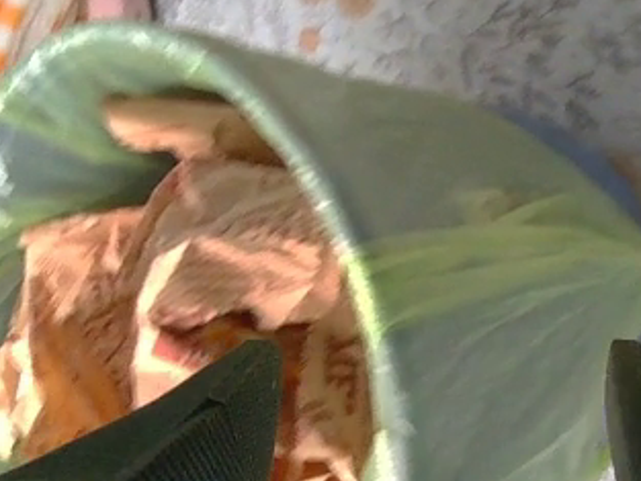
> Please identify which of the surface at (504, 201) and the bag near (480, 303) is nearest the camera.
the bag near (480, 303)
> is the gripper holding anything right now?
doesn't look like it
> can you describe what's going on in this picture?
the camera is looking down into a round bin lined with a thin, see-through green bag. there's crumpled brown paper with some reddish-orange stains inside, and a speckled grey surface outside it. dark gripper fingers show at the bottom and right edges.
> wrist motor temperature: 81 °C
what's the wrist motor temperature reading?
81 °C
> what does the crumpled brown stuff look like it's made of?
it looks like it's made of paper.
